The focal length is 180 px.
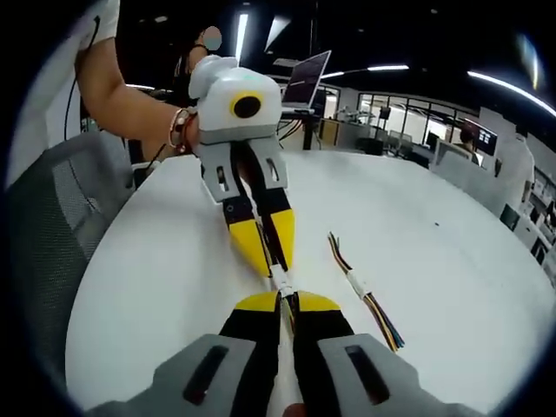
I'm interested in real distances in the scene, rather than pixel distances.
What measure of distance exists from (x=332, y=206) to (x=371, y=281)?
6.29 inches

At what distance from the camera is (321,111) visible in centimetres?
492.9

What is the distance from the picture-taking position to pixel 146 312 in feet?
0.369

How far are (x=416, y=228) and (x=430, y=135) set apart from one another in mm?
4851

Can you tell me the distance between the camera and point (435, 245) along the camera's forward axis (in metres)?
0.226

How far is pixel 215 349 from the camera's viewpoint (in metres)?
0.049

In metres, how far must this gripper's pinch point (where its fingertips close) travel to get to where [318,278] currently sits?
0.055

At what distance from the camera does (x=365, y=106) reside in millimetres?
5084

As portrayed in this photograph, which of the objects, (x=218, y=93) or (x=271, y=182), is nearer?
(x=218, y=93)

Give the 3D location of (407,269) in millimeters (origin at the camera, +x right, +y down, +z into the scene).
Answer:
(154, 74, 185)

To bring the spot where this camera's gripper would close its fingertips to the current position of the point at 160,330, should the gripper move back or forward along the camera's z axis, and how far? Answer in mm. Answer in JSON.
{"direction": "back", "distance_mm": 25}

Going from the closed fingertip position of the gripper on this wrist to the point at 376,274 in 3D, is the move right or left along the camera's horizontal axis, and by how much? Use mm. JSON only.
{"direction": "right", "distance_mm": 92}

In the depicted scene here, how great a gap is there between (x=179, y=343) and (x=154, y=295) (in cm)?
5.7

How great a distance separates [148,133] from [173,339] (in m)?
0.254

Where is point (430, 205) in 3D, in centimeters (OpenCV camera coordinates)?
(37.3, -1.4, 36.0)

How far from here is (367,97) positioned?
194.29 inches

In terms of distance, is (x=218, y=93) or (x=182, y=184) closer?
(x=218, y=93)

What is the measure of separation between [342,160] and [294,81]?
1.438ft

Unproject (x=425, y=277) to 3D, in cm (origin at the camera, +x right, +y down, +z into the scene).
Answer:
(17.8, 8.4, 17.0)

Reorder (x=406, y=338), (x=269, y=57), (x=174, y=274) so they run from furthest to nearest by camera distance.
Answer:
(x=269, y=57)
(x=174, y=274)
(x=406, y=338)

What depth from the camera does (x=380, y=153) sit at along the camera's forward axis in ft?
12.855

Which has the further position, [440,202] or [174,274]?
[440,202]

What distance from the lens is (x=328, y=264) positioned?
192mm

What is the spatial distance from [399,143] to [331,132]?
1.885 metres

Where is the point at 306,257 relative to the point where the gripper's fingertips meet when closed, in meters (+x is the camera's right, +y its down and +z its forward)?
(0.013, -0.003, 0.072)

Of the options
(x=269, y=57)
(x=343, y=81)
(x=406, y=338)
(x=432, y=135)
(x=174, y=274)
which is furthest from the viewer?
(x=343, y=81)

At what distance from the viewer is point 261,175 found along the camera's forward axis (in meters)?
0.169
